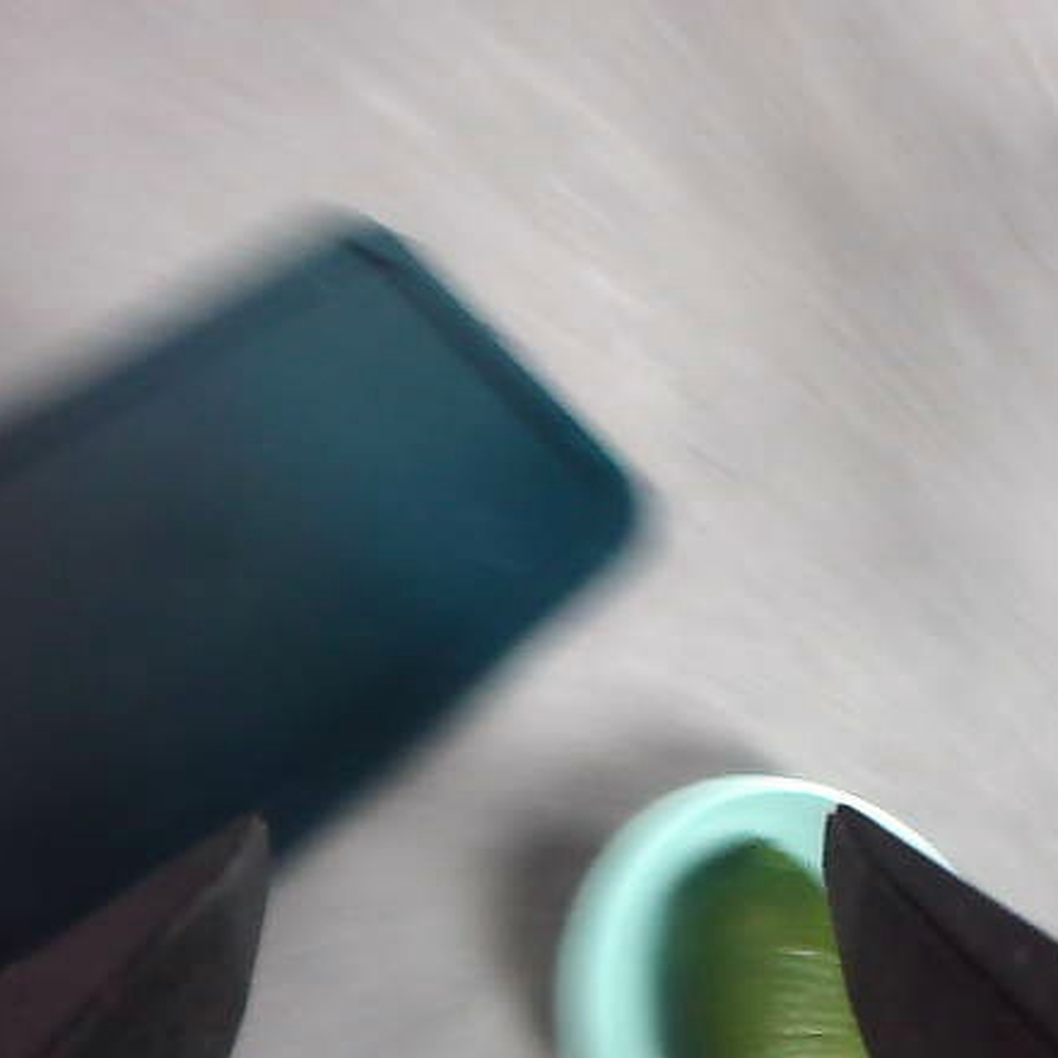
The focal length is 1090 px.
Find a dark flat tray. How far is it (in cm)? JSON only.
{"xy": [174, 606], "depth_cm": 32.7}
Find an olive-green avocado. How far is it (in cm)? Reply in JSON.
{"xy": [774, 998], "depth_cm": 28.3}
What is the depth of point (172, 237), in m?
0.376
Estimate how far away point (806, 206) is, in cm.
44.8
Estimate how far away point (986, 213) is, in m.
0.470
